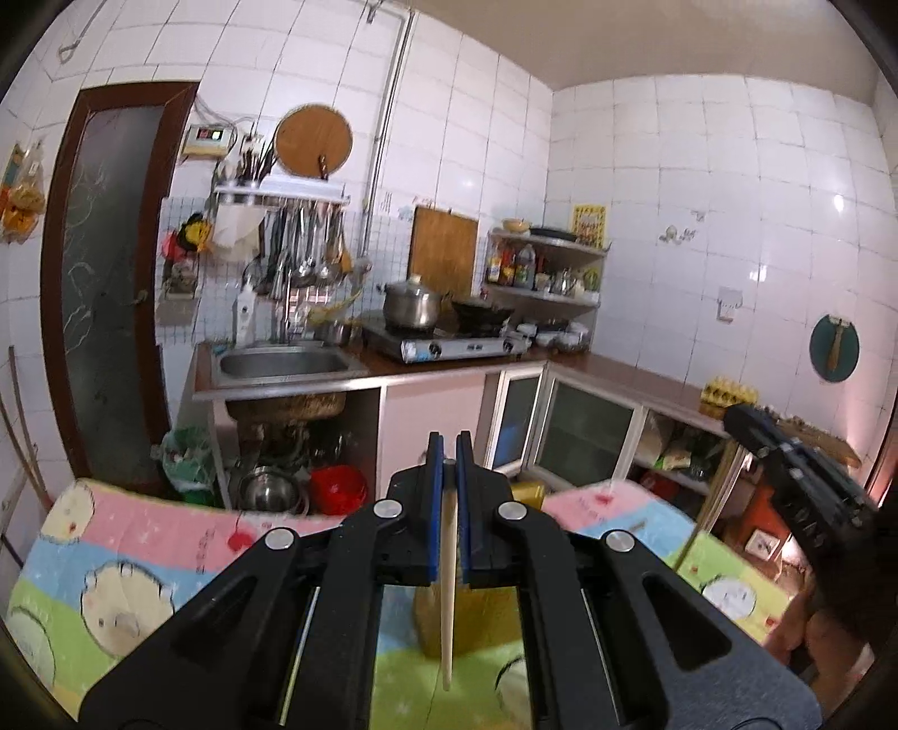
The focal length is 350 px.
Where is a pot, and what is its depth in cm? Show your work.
Pixel: (409, 305)
Opposite edges: (384, 300), (440, 304)
Size in pixels = √((440 − 384)² + (304 − 300)²) = 56 px
Physical size ≈ 22.6 cm
Depth = focal length × physical size ÷ size in pixels = 350 × 22.6 ÷ 56 = 141.3 cm
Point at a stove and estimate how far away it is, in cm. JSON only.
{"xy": [409, 346], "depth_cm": 124.0}
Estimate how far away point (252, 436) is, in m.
1.355
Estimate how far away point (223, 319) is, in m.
1.208
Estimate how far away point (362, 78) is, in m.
1.234
